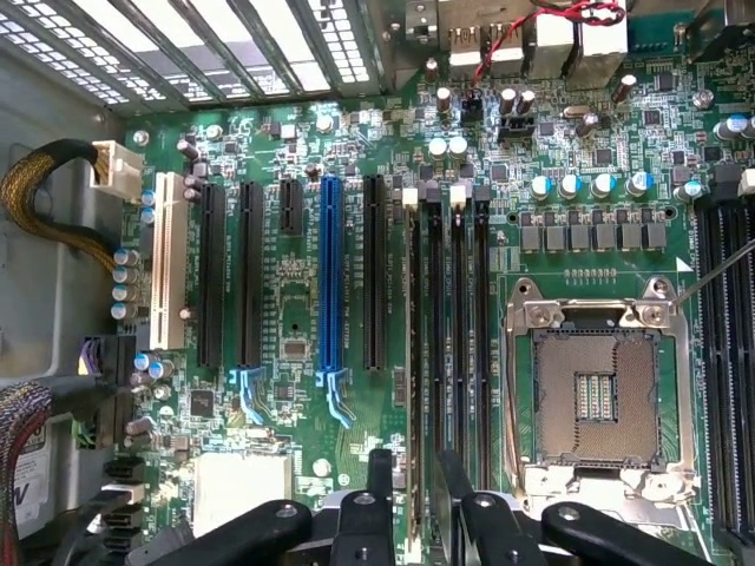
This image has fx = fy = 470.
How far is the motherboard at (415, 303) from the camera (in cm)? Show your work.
Actual size ≈ 27.0 cm
Opposite edges: (117, 303), (700, 303)
Apparent size = 700 - 117 = 583 px
Distance = focal length × actual size / apparent size = 470 × 27.0 / 583 = 21.8 cm
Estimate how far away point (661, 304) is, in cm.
19.4
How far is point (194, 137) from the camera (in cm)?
24.1
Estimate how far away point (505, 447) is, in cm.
20.4
